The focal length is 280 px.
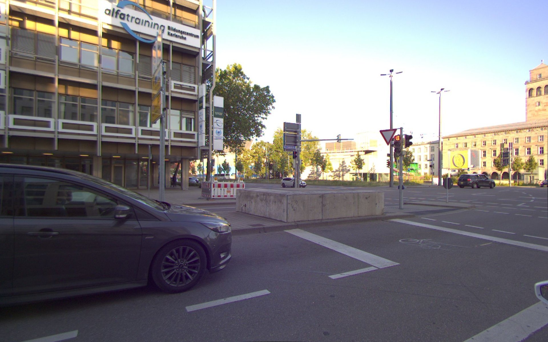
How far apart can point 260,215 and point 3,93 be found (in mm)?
20054

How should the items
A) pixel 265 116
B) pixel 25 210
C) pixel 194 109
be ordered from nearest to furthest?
pixel 25 210 → pixel 194 109 → pixel 265 116

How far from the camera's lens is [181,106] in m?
25.1

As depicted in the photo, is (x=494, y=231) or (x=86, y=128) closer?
(x=494, y=231)

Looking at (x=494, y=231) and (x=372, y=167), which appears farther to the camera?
(x=372, y=167)

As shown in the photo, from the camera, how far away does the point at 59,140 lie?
2035cm

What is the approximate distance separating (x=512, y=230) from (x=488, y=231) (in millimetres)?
947

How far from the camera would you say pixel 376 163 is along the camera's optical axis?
78359 millimetres

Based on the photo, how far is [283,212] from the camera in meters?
7.71

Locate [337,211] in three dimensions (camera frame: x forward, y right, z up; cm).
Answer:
(858, 187, -111)

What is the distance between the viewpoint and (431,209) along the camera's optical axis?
37.2ft

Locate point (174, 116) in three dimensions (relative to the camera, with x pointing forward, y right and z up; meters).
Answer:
(29.22, -10.52, 5.62)

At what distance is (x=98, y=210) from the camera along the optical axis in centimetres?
314

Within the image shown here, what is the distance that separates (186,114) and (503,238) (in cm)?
2416

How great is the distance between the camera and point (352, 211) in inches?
349

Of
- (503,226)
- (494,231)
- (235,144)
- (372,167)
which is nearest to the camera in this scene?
(494,231)

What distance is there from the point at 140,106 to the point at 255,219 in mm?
19936

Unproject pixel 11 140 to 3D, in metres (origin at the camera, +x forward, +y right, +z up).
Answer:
(18.87, -17.79, 2.10)

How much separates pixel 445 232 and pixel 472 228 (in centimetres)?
138

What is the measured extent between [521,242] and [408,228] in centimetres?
225

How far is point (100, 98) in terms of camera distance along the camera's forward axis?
71.8ft

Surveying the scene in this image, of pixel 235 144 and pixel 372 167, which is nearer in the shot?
pixel 235 144

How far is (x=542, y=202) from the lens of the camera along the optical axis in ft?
47.8
